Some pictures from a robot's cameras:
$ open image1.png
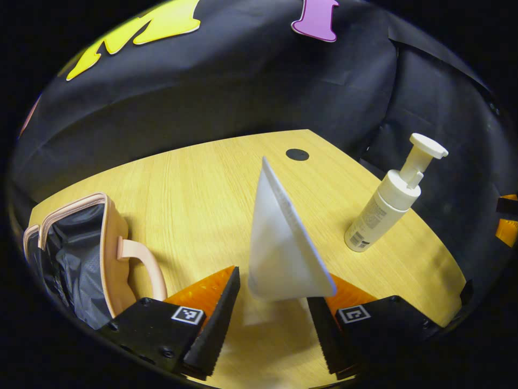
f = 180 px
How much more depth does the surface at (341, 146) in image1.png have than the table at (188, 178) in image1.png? around 264 millimeters
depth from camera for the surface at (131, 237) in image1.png around 200 millimeters
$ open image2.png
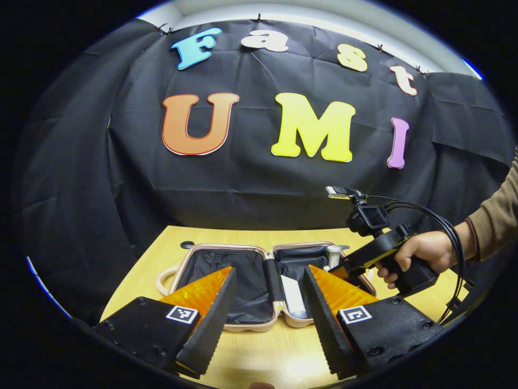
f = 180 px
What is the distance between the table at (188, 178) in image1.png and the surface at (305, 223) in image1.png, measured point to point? around 220 millimeters
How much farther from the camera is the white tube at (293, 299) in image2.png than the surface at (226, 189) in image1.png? 54 millimeters
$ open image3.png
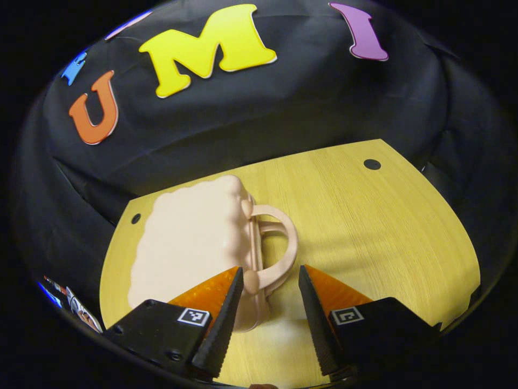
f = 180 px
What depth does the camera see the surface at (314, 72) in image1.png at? around 337 millimeters
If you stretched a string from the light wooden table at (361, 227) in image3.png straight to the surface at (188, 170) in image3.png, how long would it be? around 556 millimeters
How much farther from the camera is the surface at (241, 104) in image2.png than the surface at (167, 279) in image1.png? 414 millimeters
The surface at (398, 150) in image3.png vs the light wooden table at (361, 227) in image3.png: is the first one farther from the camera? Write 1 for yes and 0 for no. 1
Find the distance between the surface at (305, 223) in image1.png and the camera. around 231 millimeters
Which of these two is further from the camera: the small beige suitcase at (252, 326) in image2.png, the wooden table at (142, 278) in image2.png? the wooden table
